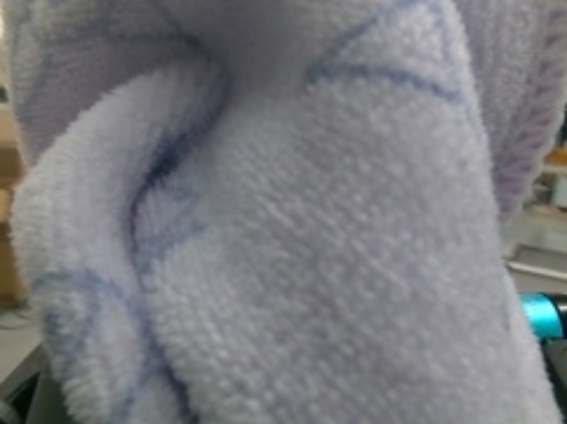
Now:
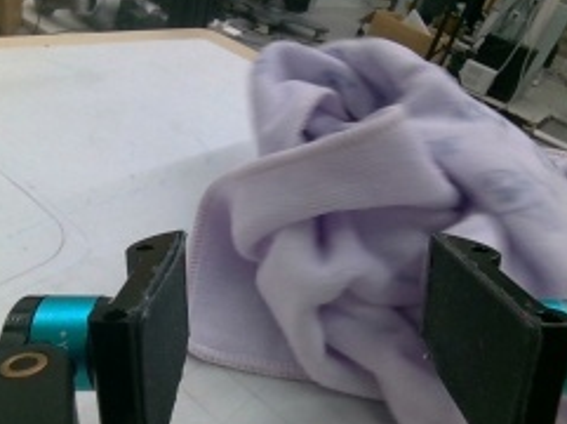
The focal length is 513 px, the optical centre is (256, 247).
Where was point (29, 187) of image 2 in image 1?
out of view
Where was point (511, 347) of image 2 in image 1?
on the gripper
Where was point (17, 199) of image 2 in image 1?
out of view
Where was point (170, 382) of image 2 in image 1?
on the gripper
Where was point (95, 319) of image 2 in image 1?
on the gripper
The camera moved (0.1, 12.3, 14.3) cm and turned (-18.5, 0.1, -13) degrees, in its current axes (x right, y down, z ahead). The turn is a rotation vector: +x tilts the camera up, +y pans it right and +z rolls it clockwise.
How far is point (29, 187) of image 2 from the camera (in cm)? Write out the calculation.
Same point in image 1: out of view, so can't triangulate
Estimated depth: about 26.4 cm
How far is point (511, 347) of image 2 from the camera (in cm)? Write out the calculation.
Same point in image 1: it moves with the camera, so can't triangulate
Estimated depth: about 7.2 cm
